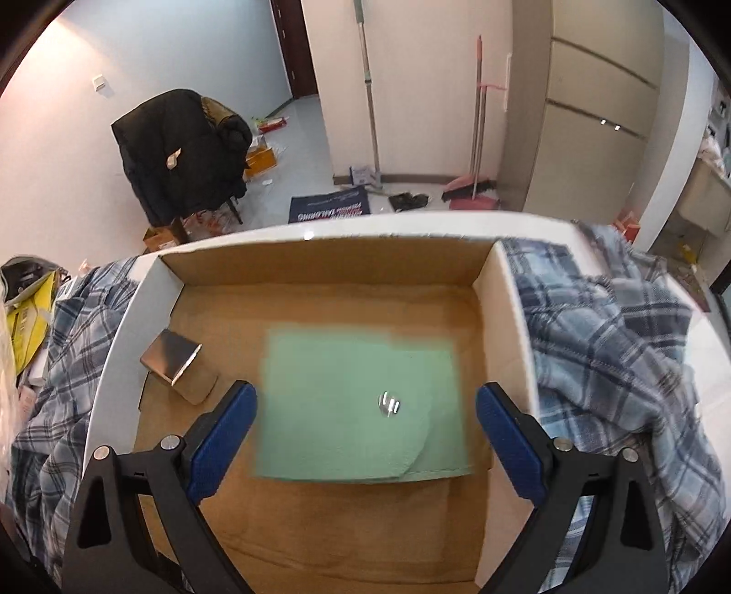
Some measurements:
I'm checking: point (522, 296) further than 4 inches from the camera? Yes
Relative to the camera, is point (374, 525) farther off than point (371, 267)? No
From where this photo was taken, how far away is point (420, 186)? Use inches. Approx. 57.3 inches
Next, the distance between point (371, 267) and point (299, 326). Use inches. Approx. 2.2 inches
